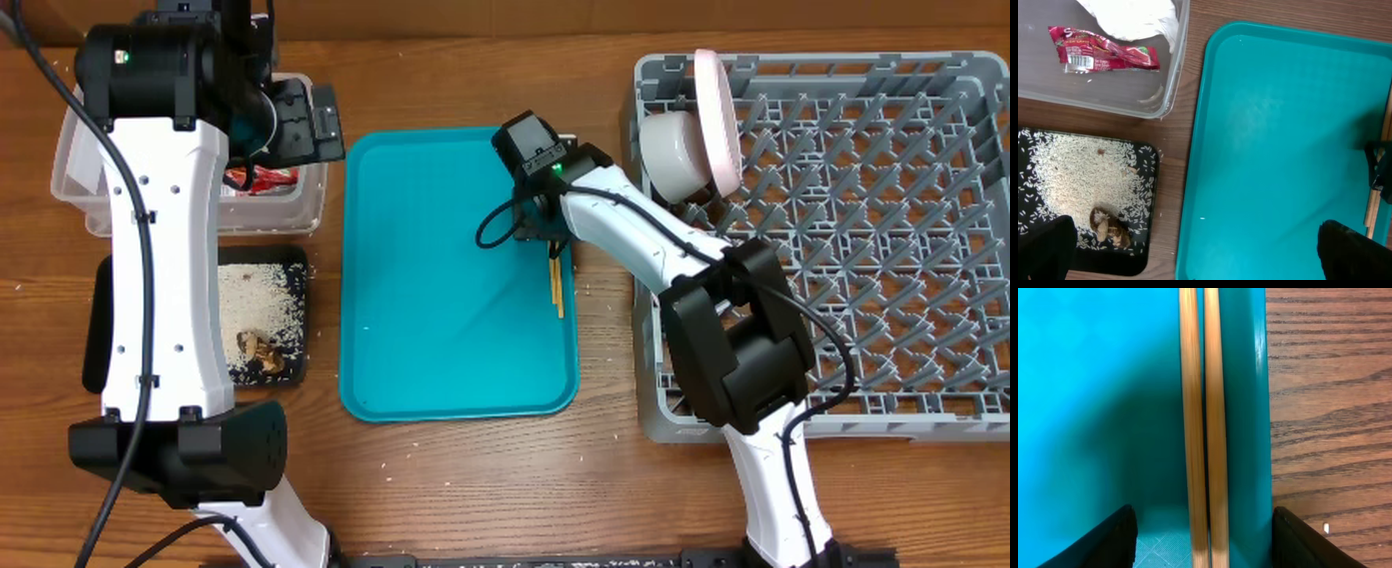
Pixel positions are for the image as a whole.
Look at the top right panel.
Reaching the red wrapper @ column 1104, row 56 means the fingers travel one hundred twenty-four millimetres to the left, twenty-five millimetres up and two hundred seventy-nine millimetres forward.
